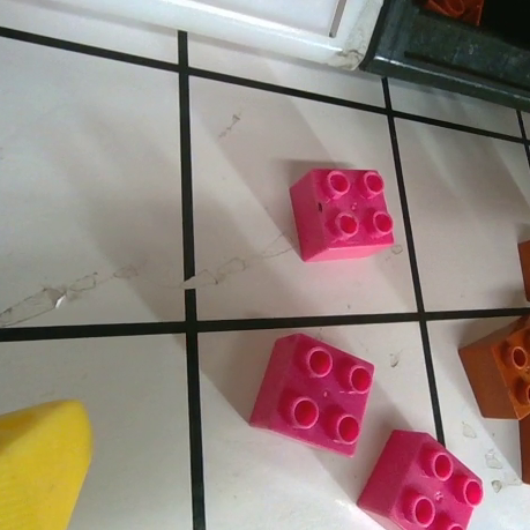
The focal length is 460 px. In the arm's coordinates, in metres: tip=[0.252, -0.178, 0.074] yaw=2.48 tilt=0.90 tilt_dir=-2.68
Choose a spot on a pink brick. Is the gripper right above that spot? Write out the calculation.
Pink brick: pixel (419, 487)
Where the gripper would land: (217, 417)
Offset right in the picture: about 0.066 m
Offset up in the picture: about -0.022 m
Picture right, in the arm's axes = (cos(yaw), sin(yaw)) = (cos(2.48), sin(2.48)) = (-0.789, 0.614)
Picture up, in the arm's axes = (-sin(yaw), cos(yaw)) = (-0.614, -0.789)
Move = offset right * picture right + offset up * picture up = 0.066 * (-0.789, 0.614) + (-0.022) * (-0.614, -0.789) = (-0.039, 0.058) m
Goal = tip + move = (0.252, -0.178) + (-0.039, 0.058) = (0.213, -0.120) m
Distance to move = sqrt((-0.039)^2 + 0.058^2) = 0.070 m
Lined up (within 0.02 m)? 0.070 >= 0.02, so no
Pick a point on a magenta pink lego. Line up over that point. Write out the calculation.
Magenta pink lego: pixel (314, 392)
Where the gripper would land: (217, 417)
Offset right in the picture: about 0.024 m
Offset up in the picture: about 0.008 m
Picture right, in the arm's axes = (cos(yaw), sin(yaw)) = (cos(2.48), sin(2.48)) = (-0.789, 0.614)
Picture up, in the arm's axes = (-sin(yaw), cos(yaw)) = (-0.614, -0.789)
Move = offset right * picture right + offset up * picture up = 0.024 * (-0.789, 0.614) + 0.008 * (-0.614, -0.789) = (-0.024, 0.008) m
Goal = tip + move = (0.252, -0.178) + (-0.024, 0.008) = (0.228, -0.170) m
Distance to move = sqrt((-0.024)^2 + 0.008^2) = 0.025 m
Already lined up (within 0.02 m)? 0.025 >= 0.02, so no
